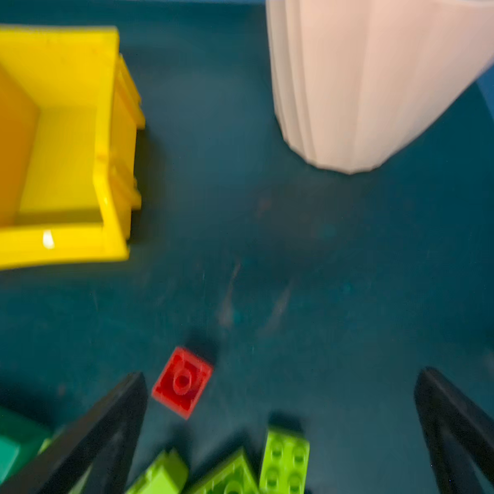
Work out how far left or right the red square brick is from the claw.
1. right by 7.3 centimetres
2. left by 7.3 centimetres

2

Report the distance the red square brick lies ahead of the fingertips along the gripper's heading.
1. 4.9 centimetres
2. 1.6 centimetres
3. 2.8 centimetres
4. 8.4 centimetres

4

